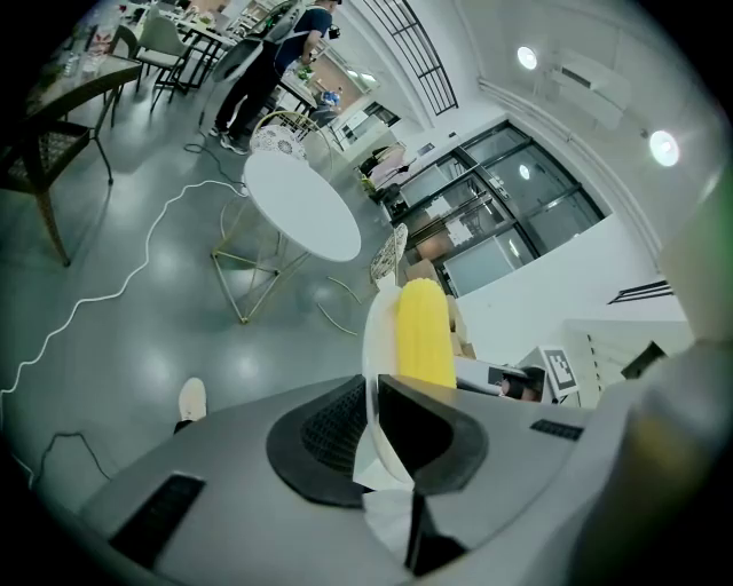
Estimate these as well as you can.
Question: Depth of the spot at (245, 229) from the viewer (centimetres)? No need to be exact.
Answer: 97 cm

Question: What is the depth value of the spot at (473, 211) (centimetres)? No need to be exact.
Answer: 340 cm

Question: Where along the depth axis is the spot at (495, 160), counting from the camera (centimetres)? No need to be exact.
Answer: 311 cm

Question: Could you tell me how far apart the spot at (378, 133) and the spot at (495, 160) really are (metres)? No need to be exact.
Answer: 3.35 m

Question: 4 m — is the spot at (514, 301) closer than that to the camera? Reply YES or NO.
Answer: YES

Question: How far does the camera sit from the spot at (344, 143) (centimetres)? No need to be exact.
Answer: 462 cm

